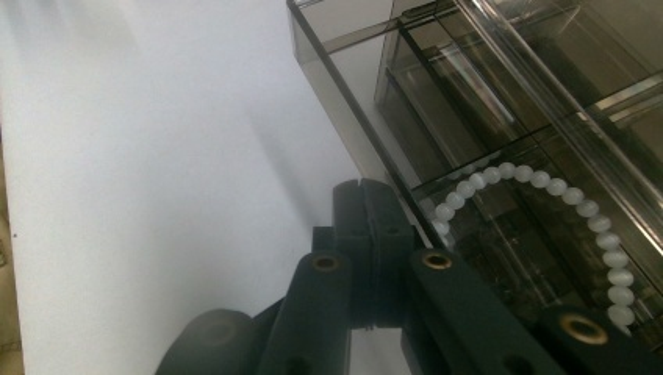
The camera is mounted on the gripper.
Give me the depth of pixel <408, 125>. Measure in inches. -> 7
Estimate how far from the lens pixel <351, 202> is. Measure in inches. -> 4
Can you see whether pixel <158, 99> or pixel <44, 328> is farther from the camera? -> pixel <158, 99>
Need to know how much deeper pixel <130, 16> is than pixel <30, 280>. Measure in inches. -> 3
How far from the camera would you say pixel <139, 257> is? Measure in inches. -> 7
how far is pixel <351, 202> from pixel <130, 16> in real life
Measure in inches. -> 10
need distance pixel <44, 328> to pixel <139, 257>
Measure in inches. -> 2
